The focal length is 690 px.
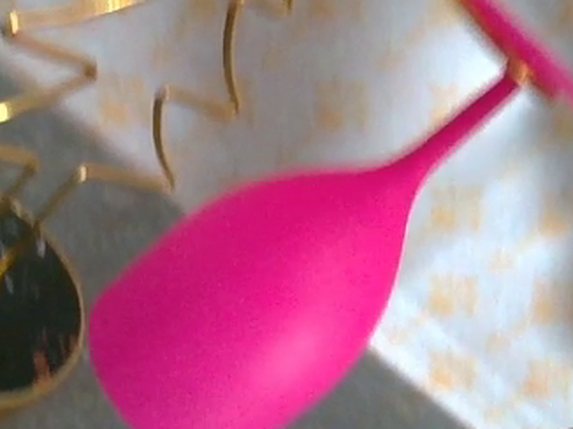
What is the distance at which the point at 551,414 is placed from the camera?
0.756 meters

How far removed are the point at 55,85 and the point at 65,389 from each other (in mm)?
298

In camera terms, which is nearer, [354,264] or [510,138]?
[354,264]

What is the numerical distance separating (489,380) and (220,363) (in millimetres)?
584

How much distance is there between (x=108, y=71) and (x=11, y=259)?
23.9 cm

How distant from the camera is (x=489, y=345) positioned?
714 millimetres

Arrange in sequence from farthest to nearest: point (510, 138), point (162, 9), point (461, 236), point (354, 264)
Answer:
point (461, 236) > point (510, 138) > point (162, 9) > point (354, 264)

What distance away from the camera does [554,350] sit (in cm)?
71.5

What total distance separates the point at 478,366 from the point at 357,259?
0.562 meters

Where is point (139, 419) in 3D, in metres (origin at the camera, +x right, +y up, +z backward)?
(-0.048, -0.067, -0.223)

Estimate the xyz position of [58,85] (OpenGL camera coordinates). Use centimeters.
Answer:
(-20.0, 11.4, -58.7)

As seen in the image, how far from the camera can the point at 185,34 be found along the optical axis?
0.567m

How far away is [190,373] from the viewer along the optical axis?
21.5 centimetres

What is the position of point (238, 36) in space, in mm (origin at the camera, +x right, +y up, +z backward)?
(-40, 146, -566)

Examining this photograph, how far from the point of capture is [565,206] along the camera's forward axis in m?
0.634

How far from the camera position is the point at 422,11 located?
552 millimetres

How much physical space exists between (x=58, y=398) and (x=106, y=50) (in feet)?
1.017

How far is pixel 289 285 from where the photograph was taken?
0.681 ft

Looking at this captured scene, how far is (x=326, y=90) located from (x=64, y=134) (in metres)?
0.223

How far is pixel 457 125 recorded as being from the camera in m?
0.210

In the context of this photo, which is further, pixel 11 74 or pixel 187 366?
pixel 11 74

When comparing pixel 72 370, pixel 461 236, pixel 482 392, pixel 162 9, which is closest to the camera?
pixel 72 370

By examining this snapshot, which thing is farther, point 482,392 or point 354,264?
point 482,392
